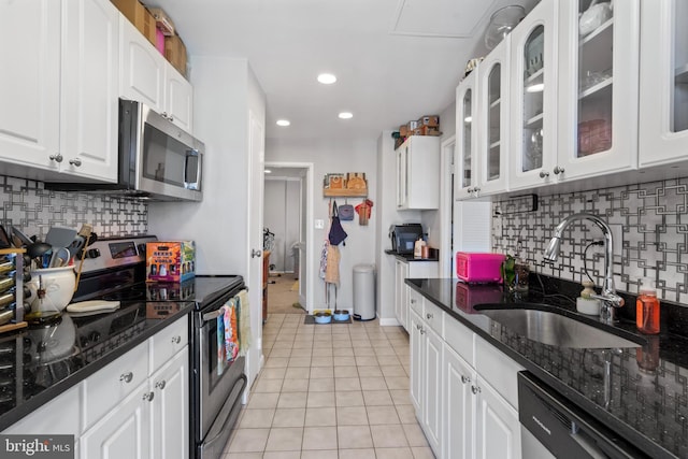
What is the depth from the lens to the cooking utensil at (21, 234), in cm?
124.6
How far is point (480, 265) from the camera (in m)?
1.953
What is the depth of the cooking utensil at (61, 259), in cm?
128.2
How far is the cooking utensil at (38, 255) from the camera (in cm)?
122.9
